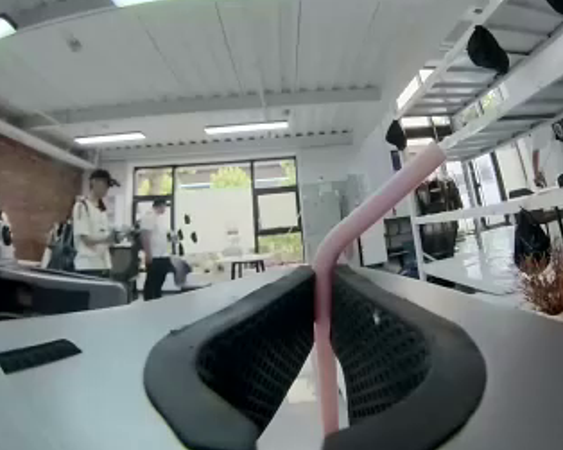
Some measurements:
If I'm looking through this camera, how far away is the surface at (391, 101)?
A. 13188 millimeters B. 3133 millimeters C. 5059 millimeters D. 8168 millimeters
B. 3133 millimeters
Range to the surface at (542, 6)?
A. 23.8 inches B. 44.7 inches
A. 23.8 inches
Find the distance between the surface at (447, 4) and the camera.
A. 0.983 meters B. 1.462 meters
B. 1.462 meters
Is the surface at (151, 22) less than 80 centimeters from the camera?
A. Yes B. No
B. No
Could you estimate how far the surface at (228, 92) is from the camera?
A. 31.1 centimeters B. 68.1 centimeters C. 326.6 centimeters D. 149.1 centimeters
C. 326.6 centimeters
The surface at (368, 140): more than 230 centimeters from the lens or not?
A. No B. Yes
B. Yes
